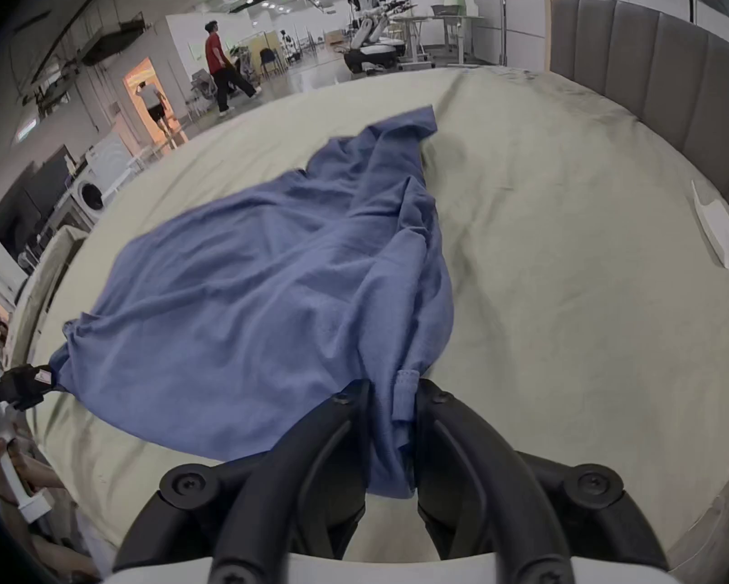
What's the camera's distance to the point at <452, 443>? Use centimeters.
About 6.5 cm.

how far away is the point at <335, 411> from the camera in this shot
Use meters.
Estimated at 0.084 m.

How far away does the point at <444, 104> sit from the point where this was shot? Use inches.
The point at <444, 104> sits about 15.4 in away.

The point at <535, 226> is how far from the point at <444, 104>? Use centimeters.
Close to 35.6 cm.

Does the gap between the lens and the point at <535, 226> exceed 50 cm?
no

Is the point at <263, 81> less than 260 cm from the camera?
no

